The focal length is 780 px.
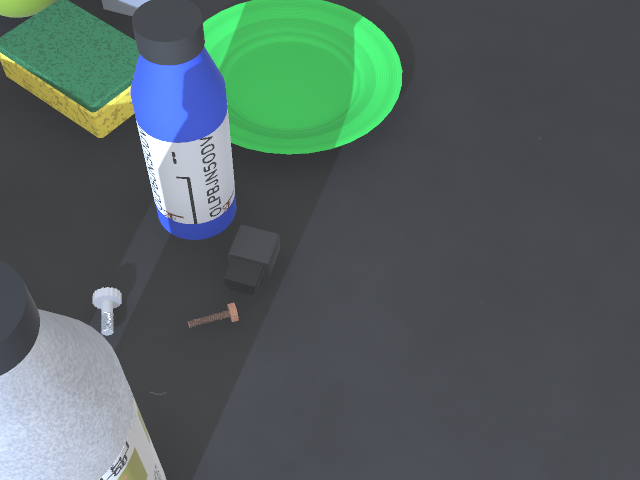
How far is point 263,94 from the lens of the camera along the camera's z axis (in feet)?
1.61

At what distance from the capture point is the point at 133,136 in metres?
0.47

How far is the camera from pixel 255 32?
518 millimetres

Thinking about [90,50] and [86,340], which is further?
[90,50]

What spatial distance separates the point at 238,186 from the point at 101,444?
0.24 m

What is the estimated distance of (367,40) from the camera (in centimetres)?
51.1

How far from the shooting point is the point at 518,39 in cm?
53.6

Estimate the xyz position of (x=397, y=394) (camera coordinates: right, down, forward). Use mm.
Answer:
(38, 76, 382)

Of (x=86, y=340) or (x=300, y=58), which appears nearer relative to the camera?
(x=86, y=340)

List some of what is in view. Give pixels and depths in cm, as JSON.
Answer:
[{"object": "bottle", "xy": [182, 120], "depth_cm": 35.4}]

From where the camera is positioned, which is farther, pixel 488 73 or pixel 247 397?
pixel 488 73

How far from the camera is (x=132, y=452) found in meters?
0.26

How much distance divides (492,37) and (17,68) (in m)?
0.31

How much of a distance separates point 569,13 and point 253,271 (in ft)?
1.04

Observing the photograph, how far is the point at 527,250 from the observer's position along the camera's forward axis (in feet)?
1.43

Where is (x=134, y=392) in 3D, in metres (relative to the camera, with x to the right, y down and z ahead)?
(-0.090, 0.074, 0.378)

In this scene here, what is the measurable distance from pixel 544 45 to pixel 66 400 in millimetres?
427

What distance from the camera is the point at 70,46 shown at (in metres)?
0.47
